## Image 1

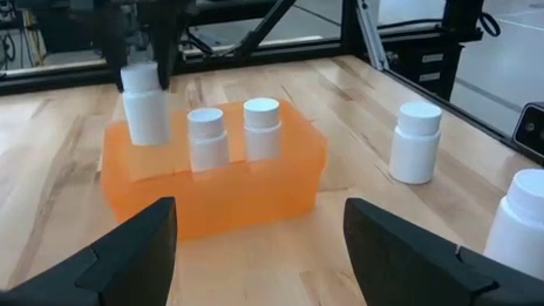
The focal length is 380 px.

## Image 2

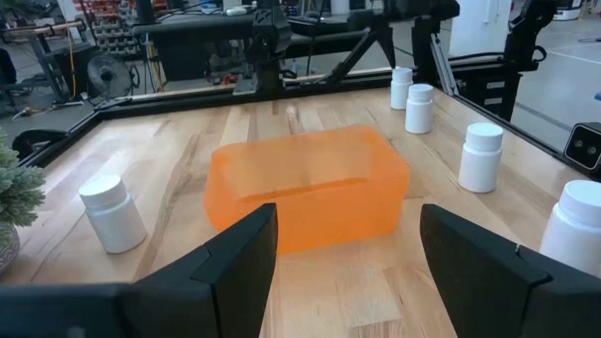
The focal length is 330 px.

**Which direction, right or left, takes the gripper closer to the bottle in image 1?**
right

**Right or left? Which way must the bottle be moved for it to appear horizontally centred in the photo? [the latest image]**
left

